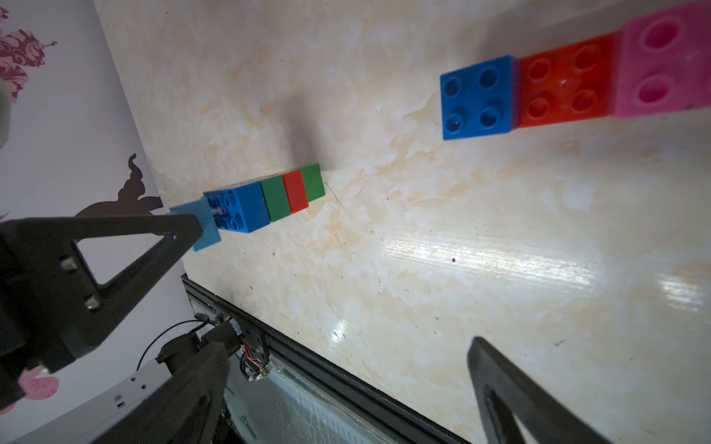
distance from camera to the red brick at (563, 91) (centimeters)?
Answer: Somewhere near 11.5 cm.
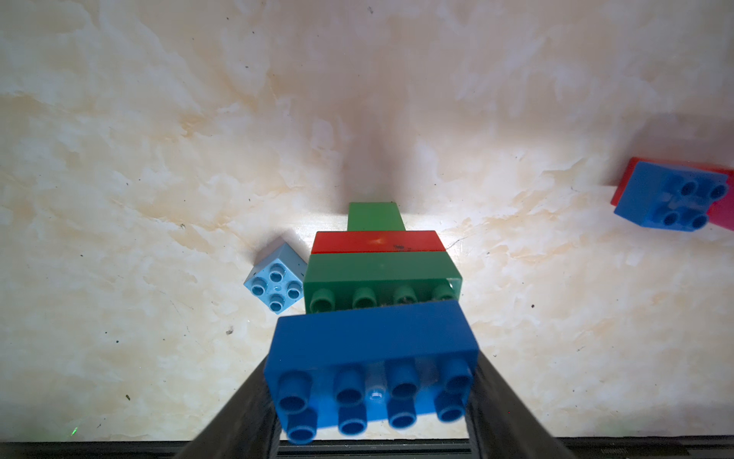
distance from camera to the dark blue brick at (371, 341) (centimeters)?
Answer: Somewhere near 7.9 cm.
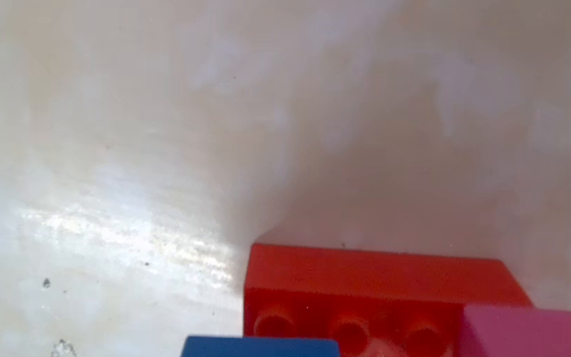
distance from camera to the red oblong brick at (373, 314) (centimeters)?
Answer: Somewhere near 10.8 cm.
